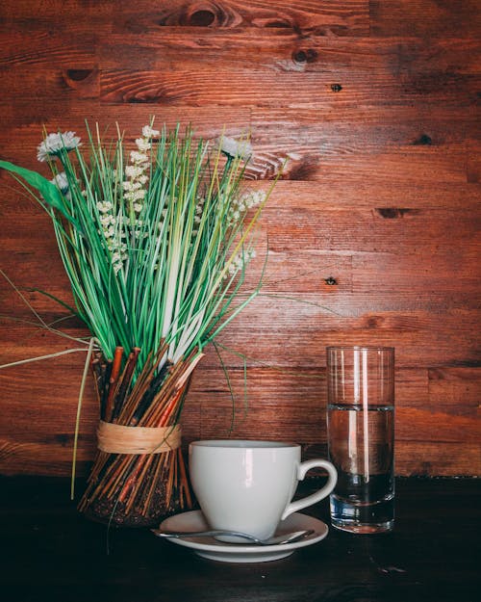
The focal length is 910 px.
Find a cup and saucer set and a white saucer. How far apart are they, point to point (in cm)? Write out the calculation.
Cup and saucer set: pixel (247, 501), depth ≈ 76.0 cm
White saucer: pixel (242, 549), depth ≈ 72.7 cm
Gap in the image plane ≈ 3.1 cm
Depth gap = 76.0 − 72.7 = 3.3 cm
Distance = √(gap in the image plane² + depth gap²) = √(3.1² + 3.3²) = 4.5 cm
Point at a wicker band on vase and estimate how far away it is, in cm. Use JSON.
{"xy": [138, 438], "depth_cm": 82.6}
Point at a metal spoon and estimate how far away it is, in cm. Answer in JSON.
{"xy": [236, 535], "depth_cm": 75.5}
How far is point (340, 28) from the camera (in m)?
1.095
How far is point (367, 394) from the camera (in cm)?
84.2
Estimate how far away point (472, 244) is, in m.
1.072
